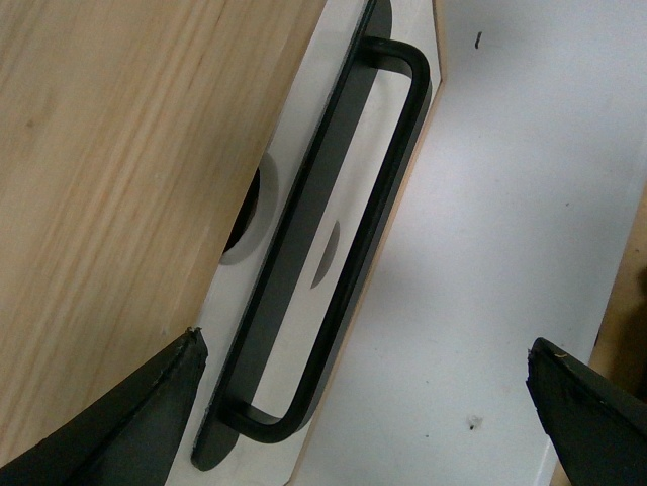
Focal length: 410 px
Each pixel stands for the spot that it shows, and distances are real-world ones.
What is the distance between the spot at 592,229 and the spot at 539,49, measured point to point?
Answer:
About 14.5 centimeters
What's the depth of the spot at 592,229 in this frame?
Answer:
About 27.1 centimeters
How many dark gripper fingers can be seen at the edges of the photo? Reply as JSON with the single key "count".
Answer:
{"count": 2}
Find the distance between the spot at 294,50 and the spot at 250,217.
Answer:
About 5.6 centimeters
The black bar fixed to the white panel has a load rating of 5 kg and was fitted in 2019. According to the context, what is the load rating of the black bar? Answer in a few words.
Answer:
5 kg
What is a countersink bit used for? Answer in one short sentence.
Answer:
It cuts a cone-shaped recess so that a screw head can sit flush with the surface.
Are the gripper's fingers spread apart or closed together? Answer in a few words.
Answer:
Spread apart
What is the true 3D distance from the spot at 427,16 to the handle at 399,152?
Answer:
About 12.1 centimeters
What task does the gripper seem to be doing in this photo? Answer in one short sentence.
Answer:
The gripper seems to be reaching for a black handle to grab it.
